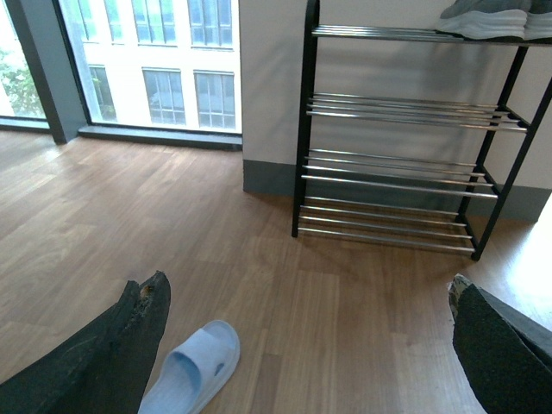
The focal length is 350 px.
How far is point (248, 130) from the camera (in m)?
1.086
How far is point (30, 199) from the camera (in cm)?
113.3
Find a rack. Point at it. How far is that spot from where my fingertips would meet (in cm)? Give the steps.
Where the fingertips would meet: at (305, 284), depth ≈ 10.2 cm
Rack: at (336, 216), depth ≈ 105.1 cm
Ahead = object depth − fingertip depth = 105.1 − 10.2 = 94.9 cm
Right of the fingertips ≈ 17.8 cm
Down from the fingertips ≈ -0.8 cm
Total distance = √(ahead² + right² + down²) = √(94.9² + 17.8² + (-0.8)²) = 96.6 cm
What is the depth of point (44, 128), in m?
1.666
